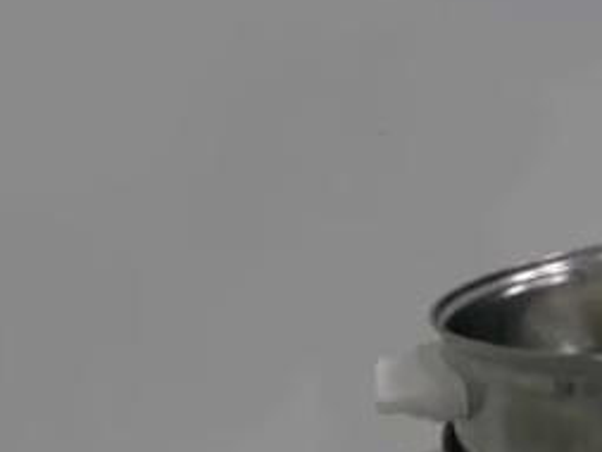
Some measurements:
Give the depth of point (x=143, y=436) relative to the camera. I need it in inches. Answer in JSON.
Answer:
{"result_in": 26.9}
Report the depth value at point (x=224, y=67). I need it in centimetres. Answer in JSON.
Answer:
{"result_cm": 66.2}
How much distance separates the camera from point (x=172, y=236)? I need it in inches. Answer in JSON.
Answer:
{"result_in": 26.4}
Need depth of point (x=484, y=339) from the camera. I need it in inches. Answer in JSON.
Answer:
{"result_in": 18.2}
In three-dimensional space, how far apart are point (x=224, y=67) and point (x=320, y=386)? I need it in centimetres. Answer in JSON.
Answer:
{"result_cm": 28.5}
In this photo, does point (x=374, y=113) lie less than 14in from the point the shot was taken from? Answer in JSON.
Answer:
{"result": false}
